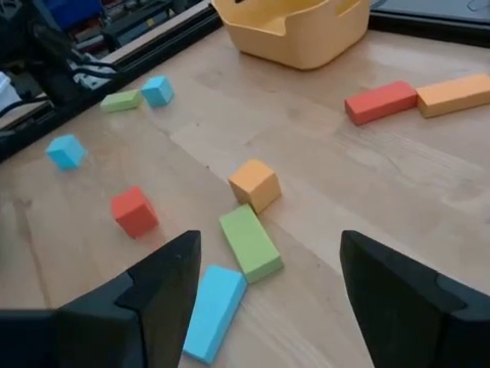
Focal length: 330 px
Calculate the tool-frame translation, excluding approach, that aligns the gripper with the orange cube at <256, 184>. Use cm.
0.3 cm right / 3.9 cm down

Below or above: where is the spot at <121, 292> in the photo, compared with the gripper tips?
Below

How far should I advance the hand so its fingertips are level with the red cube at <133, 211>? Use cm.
17.1 cm

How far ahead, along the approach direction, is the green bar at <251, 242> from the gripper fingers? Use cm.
12.5 cm

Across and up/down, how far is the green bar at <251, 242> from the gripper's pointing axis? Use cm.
0.1 cm left / 7.3 cm down

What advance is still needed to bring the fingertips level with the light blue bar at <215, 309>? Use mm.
84 mm

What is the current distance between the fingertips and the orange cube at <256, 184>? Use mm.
164 mm

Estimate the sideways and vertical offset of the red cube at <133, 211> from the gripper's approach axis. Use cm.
10.4 cm left / 6.9 cm down

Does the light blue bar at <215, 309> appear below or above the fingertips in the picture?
Below

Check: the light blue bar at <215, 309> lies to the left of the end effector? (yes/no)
Yes

